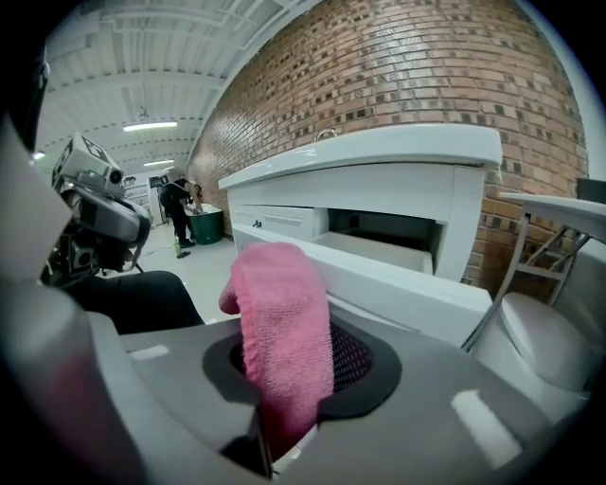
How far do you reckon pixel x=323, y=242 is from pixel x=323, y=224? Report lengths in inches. The distance is about 2.4 inches.
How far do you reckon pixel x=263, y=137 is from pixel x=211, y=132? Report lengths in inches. The distance is about 79.4 inches.
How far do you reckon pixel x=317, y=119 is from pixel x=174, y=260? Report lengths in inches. The distance is about 90.3 inches.
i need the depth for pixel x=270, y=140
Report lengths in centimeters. 106.1 centimeters or so.
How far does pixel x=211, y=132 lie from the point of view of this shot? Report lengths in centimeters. About 203.8 centimeters from the camera.
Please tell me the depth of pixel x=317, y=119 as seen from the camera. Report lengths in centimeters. Pixel x=317, y=119 sits about 73.2 centimeters away.
